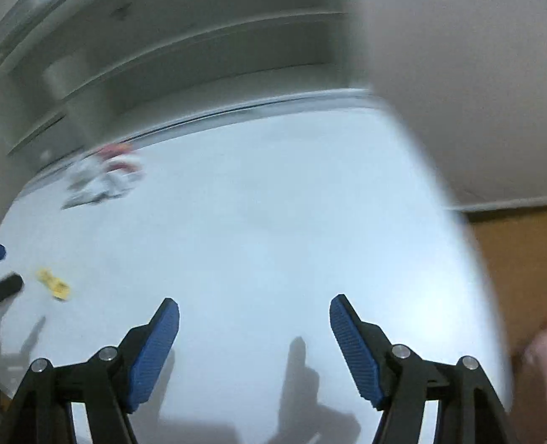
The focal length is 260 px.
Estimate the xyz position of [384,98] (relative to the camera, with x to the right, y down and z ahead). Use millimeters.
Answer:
(252, -279, 493)

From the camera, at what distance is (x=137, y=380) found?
59 mm

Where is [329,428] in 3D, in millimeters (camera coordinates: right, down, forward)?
(34, 115, 108)

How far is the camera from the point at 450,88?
44.8cm

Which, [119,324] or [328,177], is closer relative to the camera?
[119,324]

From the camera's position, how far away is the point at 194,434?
11.3 centimetres

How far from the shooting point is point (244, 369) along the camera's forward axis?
13.9 centimetres

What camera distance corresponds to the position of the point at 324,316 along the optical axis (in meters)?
0.152

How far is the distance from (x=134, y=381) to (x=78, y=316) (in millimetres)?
188

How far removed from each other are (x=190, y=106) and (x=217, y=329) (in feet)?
1.193

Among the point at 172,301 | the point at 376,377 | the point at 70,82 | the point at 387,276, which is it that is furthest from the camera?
the point at 70,82

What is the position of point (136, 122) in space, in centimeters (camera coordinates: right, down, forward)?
(-25.2, -19.2, 40.8)

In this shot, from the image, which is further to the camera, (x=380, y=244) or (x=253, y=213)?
(x=253, y=213)

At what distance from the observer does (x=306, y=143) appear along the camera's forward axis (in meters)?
0.263

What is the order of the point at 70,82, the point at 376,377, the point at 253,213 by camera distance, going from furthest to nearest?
the point at 70,82, the point at 253,213, the point at 376,377

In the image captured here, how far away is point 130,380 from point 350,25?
15.68 inches

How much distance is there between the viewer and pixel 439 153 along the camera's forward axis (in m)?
0.605

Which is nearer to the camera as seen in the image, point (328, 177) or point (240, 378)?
point (240, 378)

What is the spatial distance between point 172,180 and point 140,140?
0.154 meters

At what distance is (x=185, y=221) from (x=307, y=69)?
14.59 inches

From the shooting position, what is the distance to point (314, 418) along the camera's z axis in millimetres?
114

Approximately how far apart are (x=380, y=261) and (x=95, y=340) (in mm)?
234

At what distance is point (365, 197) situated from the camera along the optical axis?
204mm
